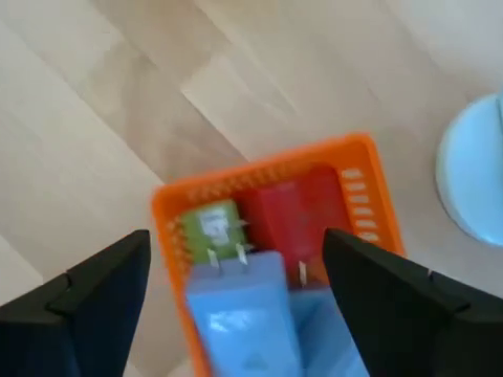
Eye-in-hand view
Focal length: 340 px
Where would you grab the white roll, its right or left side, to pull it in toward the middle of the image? left
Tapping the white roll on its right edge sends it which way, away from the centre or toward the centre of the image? toward the centre
